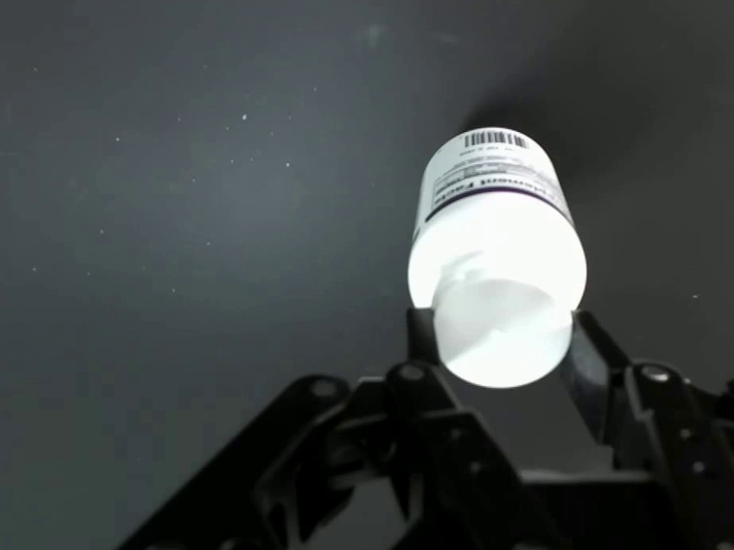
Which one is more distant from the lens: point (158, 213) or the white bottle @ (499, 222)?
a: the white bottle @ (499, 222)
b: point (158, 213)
b
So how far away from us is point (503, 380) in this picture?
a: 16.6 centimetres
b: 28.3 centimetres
a
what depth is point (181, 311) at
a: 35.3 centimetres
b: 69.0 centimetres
a
